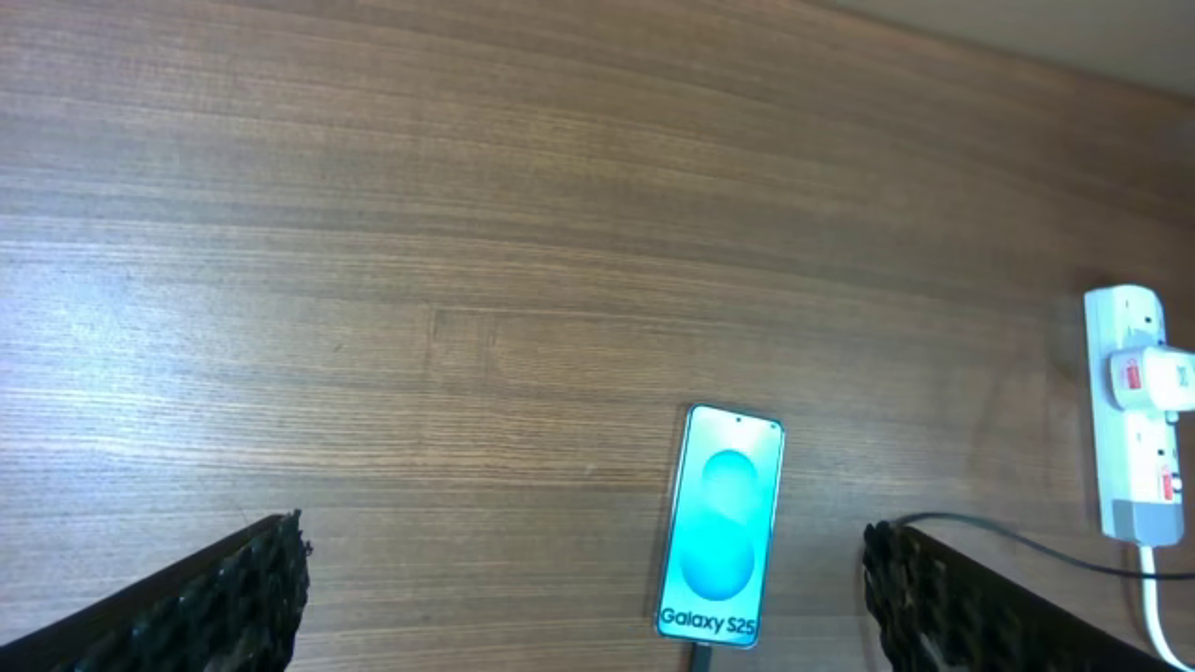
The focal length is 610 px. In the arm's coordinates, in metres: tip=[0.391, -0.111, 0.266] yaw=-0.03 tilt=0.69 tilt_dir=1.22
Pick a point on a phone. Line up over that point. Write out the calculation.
Phone: at (732, 450)
Where the gripper would land: (477, 479)
Error right in the picture ≈ 0.164 m
Error up in the picture ≈ 0.020 m
Picture right, in the arm's axes = (cos(yaw), sin(yaw)) = (cos(-0.03), sin(-0.03)) = (1.000, -0.030)
Picture up, in the arm's axes = (-sin(yaw), cos(yaw)) = (0.030, 1.000)
Move = error right × picture right + error up × picture up = 0.164 × (1.000, -0.030) + 0.020 × (0.030, 1.000) = (0.165, 0.015) m
Goal = tip + move = (0.391, -0.111) + (0.165, 0.015) = (0.556, -0.096) m
Length of the move = √(0.165² + 0.015²) = 0.166 m
Lined up before the move (within 0.02 m)? 0.166 ≥ 0.02, so no
